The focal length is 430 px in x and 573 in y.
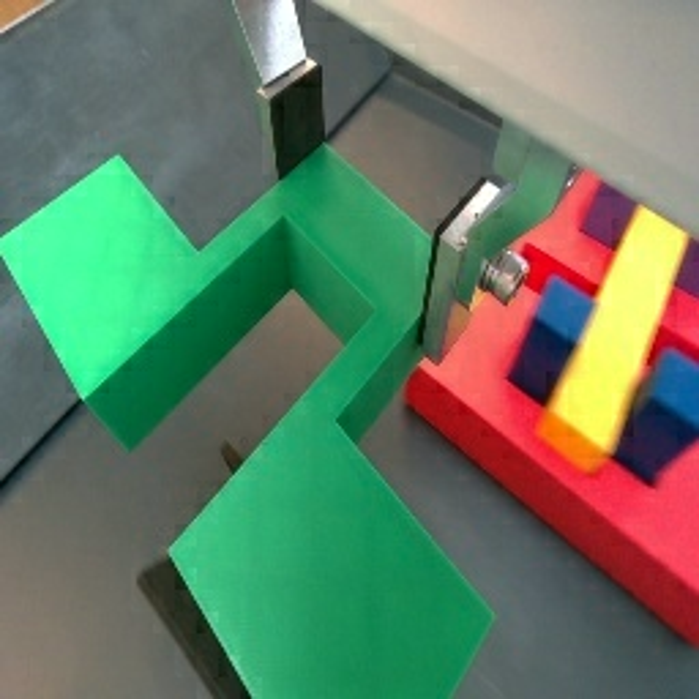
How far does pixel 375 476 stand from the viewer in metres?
0.11

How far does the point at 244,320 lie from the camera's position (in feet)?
0.51

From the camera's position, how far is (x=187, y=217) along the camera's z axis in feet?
1.36

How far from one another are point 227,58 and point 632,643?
0.51 meters

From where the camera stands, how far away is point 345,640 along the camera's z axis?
9.2cm

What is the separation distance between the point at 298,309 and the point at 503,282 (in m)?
0.30

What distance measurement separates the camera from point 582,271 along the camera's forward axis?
34.2 centimetres

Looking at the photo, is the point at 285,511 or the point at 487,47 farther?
the point at 285,511

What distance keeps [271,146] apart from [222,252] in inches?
1.35

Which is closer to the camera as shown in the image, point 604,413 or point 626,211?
point 604,413

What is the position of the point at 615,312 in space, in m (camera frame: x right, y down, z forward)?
(0.189, -0.019, 0.291)

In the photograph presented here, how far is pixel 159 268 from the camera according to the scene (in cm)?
13.7

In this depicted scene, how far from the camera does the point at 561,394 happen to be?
0.879 feet

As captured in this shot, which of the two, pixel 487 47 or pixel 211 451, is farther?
pixel 211 451

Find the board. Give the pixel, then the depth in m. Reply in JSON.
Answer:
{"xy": [599, 506], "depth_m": 0.265}

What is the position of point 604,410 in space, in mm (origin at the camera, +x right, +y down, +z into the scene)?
(163, 29, 261)

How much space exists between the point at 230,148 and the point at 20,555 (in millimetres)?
325

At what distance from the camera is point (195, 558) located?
0.10 metres
